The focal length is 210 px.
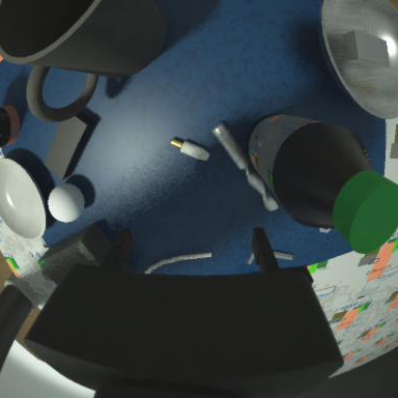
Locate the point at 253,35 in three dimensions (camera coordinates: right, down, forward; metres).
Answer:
(0.046, -0.139, 0.136)

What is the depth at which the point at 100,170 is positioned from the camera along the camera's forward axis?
0.632 ft

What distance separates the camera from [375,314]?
32.3cm

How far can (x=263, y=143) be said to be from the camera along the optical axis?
126mm

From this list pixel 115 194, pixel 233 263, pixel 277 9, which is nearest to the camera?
pixel 277 9

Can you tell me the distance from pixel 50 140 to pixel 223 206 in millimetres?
197

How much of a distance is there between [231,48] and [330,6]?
10.3cm

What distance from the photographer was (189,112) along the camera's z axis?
169 millimetres

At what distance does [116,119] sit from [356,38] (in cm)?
23.0

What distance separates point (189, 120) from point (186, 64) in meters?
0.050

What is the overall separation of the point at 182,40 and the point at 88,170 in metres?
0.152

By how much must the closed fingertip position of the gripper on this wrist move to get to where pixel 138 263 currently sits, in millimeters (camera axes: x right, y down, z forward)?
(-70, 58, 130)

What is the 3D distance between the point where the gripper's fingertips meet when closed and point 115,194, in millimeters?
124

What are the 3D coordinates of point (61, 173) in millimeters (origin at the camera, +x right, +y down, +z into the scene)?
(-136, -25, 176)

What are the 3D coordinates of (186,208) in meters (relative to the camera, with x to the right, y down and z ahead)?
(-0.013, 0.010, 0.208)

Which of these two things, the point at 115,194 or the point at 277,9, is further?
the point at 115,194

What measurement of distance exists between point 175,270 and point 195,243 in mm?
50

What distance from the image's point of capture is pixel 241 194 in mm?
200

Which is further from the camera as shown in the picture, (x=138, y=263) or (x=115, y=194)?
(x=138, y=263)

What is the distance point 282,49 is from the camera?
13.9 centimetres

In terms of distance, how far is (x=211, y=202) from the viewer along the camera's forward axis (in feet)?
0.671

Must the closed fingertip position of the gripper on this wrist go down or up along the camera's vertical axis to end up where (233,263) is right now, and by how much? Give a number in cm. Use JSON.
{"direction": "down", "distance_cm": 5.5}

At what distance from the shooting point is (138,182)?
0.198 m

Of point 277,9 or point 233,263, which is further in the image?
point 233,263

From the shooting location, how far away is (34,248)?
247 millimetres

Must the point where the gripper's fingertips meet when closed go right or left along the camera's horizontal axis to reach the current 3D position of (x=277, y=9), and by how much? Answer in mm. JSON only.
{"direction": "right", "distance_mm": 73}

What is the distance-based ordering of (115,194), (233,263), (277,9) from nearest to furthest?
(277,9), (115,194), (233,263)
